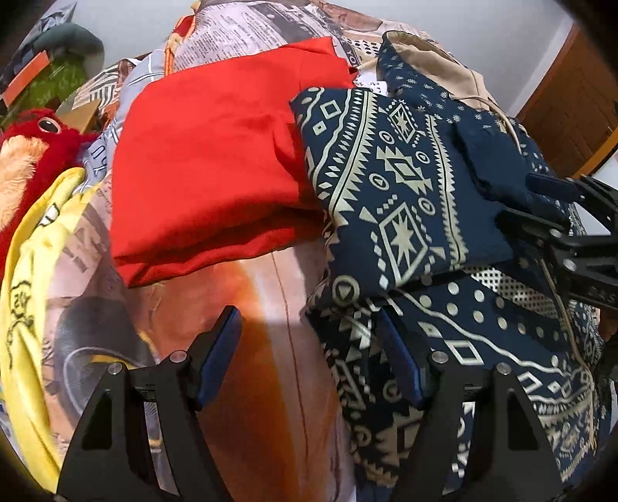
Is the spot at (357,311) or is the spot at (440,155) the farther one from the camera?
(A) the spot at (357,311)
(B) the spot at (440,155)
(B) the spot at (440,155)
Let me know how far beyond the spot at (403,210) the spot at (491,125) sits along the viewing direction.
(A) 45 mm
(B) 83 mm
(B) 83 mm
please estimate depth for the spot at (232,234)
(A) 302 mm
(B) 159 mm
(B) 159 mm
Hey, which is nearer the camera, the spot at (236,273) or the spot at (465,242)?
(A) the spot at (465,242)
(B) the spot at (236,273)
(A) the spot at (465,242)
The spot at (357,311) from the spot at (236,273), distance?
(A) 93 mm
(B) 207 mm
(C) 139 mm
(A) 93 mm
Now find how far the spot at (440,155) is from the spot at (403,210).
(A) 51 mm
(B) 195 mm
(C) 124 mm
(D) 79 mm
(D) 79 mm
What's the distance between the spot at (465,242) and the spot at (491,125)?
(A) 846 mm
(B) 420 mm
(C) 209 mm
(C) 209 mm
